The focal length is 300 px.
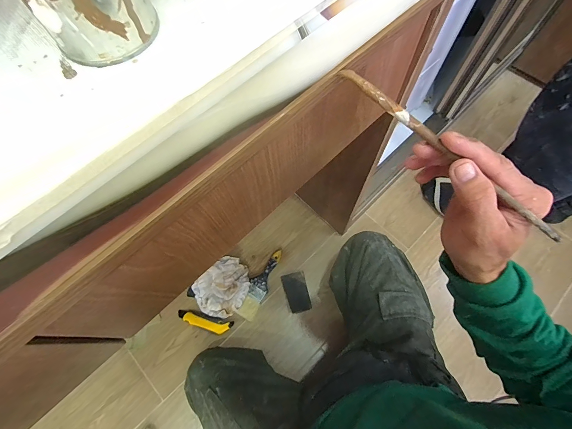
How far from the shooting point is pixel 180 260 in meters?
0.284

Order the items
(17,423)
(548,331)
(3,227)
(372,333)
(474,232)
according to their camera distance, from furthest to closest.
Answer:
(372,333), (548,331), (17,423), (474,232), (3,227)

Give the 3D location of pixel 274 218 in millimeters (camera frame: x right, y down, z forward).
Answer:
(-38, 15, 1009)

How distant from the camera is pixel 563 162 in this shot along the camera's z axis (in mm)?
618

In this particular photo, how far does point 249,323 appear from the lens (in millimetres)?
885

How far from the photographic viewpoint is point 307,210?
39.95 inches

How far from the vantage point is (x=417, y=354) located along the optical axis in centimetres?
57.0

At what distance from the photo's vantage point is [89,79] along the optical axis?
151 millimetres

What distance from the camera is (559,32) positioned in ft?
3.422

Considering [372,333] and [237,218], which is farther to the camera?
[372,333]

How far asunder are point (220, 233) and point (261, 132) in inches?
5.08

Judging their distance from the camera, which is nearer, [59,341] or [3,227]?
[3,227]

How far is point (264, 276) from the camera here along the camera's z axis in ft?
3.061

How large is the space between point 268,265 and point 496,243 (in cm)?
76.1

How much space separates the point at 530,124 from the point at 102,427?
130.3 cm

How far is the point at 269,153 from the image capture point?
0.272 meters

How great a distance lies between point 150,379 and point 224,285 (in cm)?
32.7

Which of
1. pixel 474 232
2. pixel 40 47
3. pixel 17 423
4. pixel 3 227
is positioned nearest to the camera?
pixel 3 227

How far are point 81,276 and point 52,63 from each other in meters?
0.120

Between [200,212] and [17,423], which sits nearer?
[200,212]

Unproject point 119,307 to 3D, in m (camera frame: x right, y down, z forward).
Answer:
(-0.150, 0.084, 0.268)

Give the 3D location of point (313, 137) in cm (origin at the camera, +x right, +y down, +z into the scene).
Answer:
(3.0, -8.1, 31.7)

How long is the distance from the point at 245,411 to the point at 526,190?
0.632m
